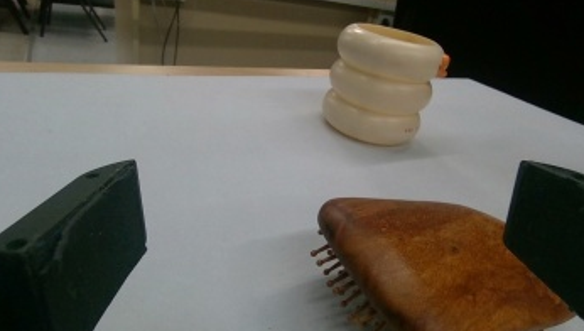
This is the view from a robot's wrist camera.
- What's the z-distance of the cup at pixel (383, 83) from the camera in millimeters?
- 333mm
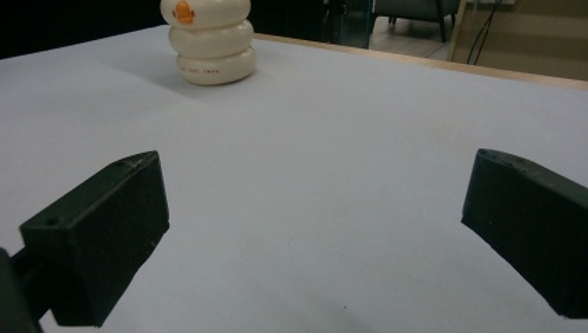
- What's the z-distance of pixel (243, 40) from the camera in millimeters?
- 358mm
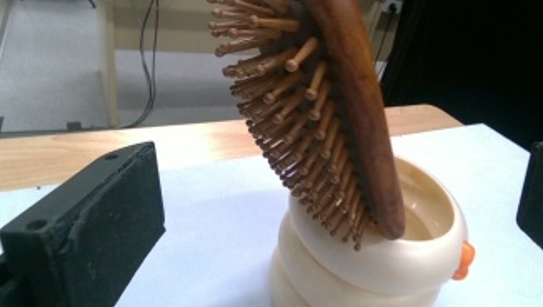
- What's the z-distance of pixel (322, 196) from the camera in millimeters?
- 139mm
